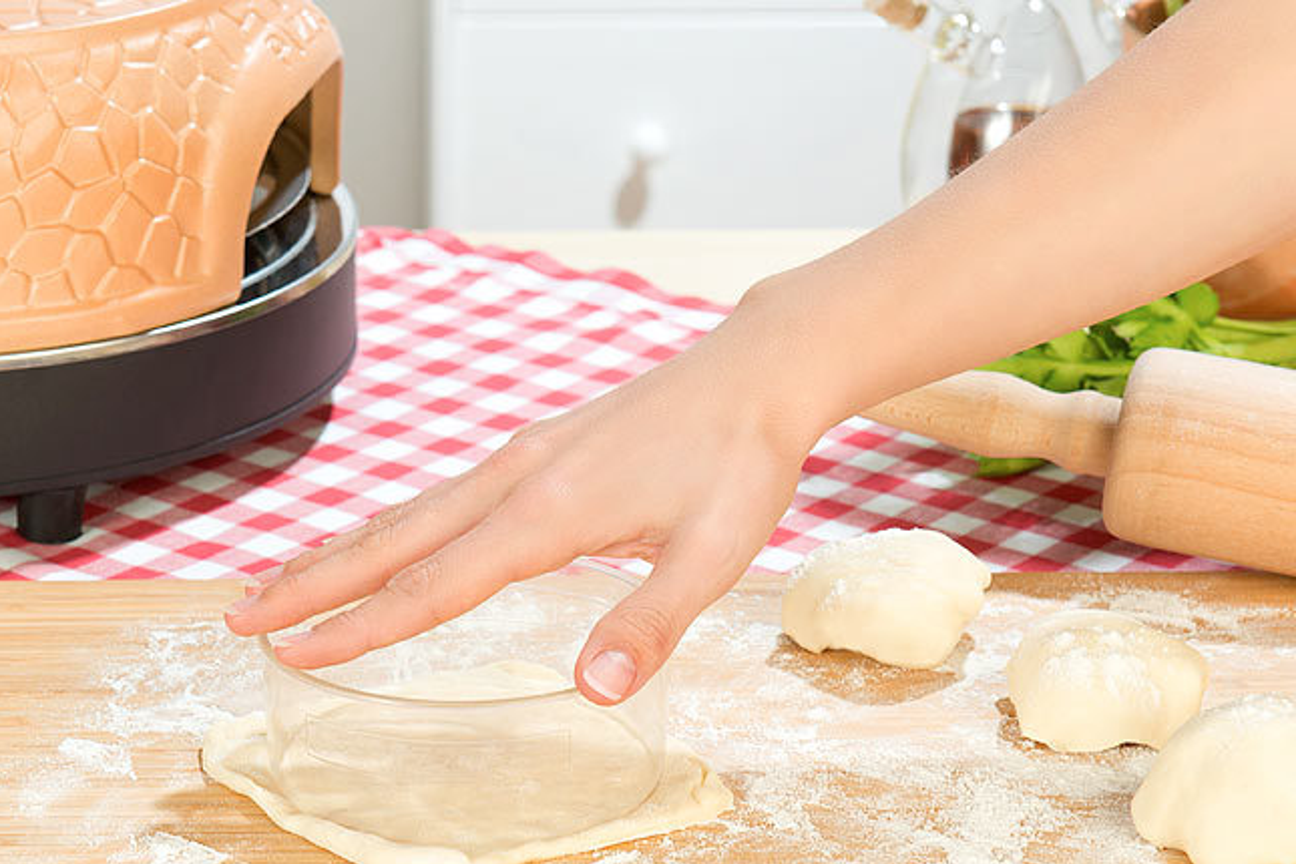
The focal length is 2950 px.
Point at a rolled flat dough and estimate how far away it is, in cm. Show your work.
Position in the image: (481, 804)
Endpoints: (211, 776), (730, 792)
Size in the image = √((730 − 211)² + (792 − 776)²) = 519 px
Actual size ≈ 13.3 cm
Depth = focal length × actual size ÷ size in the image = 2950 × 13.3 ÷ 519 = 75.6 cm
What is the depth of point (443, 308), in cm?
117.0
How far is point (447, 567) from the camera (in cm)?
75.1
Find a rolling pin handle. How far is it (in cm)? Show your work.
Position in the image: (1009, 418)
Endpoints: (867, 410), (1116, 435)
Size in the image = √((1116 − 867)² + (435 − 410)²) = 250 px
Actual size ≈ 8.0 cm
Depth = focal length × actual size ÷ size in the image = 2950 × 8.0 ÷ 250 = 94.4 cm
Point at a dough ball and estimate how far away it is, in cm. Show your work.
Position in the image: (887, 597)
Endpoints: (782, 605), (987, 587)
Size in the image = √((987 − 782)² + (605 − 587)²) = 206 px
Actual size ≈ 5.9 cm
Depth = focal length × actual size ÷ size in the image = 2950 × 5.9 ÷ 206 = 84.5 cm
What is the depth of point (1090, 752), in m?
0.802
